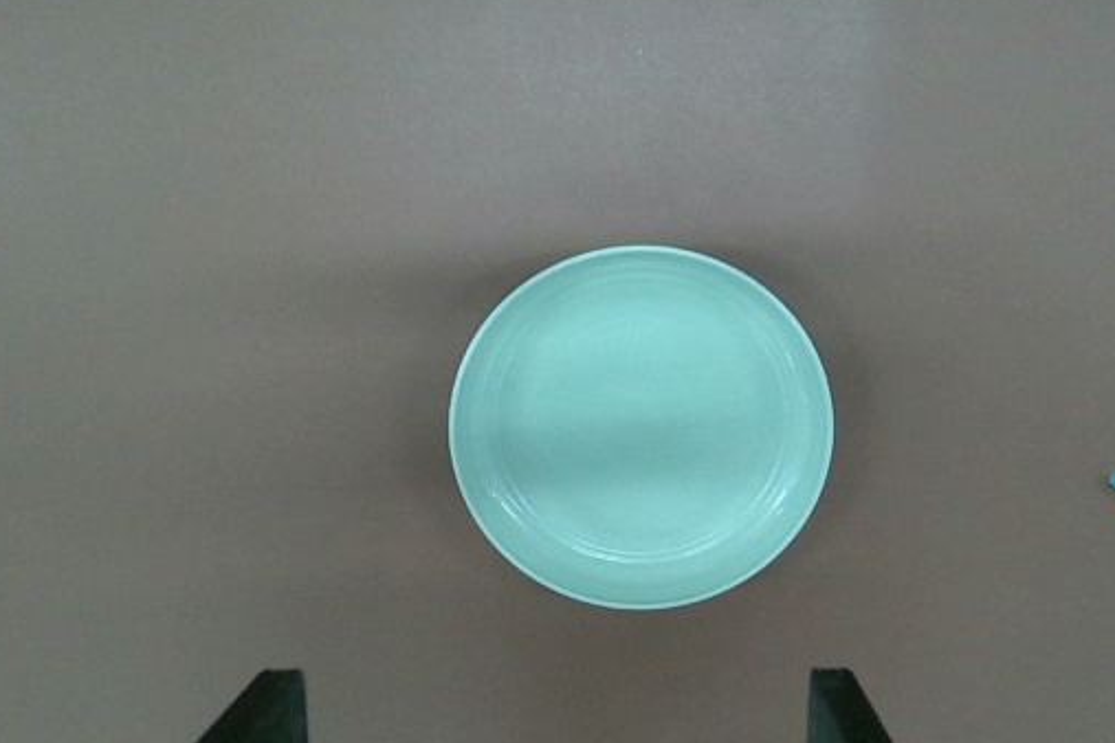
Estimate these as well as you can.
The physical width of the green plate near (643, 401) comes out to 20 centimeters.
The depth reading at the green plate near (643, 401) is 46 centimeters.
